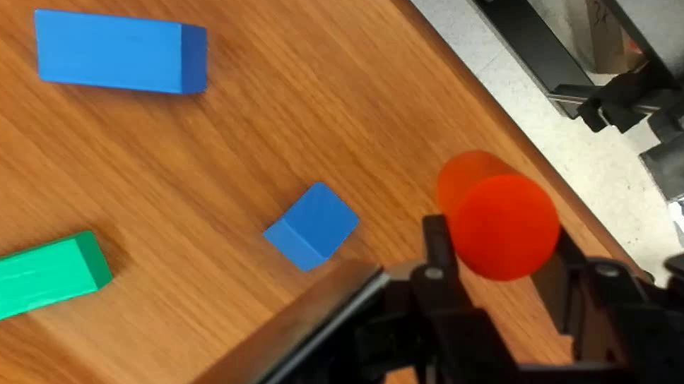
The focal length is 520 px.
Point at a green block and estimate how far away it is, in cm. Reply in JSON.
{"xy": [58, 271], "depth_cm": 24.4}
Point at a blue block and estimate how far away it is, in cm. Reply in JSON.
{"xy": [136, 54], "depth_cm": 21.6}
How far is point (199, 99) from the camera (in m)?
0.243
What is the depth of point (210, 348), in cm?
26.9
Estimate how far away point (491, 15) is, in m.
0.968
